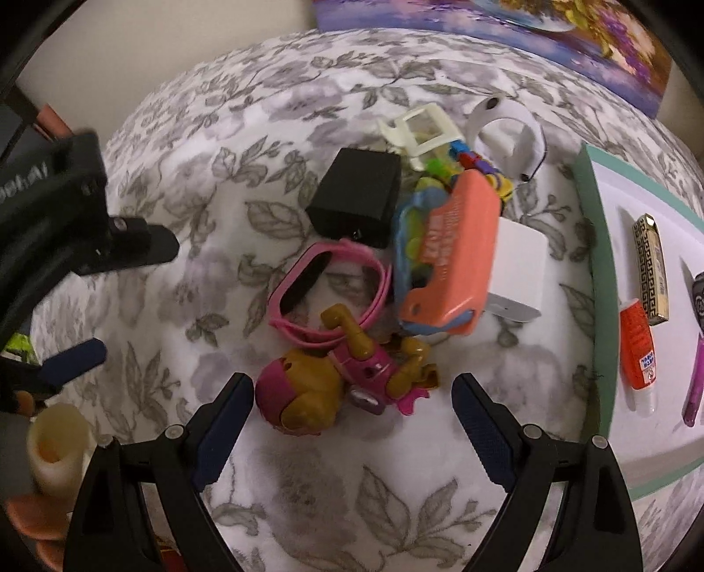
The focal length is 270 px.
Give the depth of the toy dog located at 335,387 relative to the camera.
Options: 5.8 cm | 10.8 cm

10.8 cm

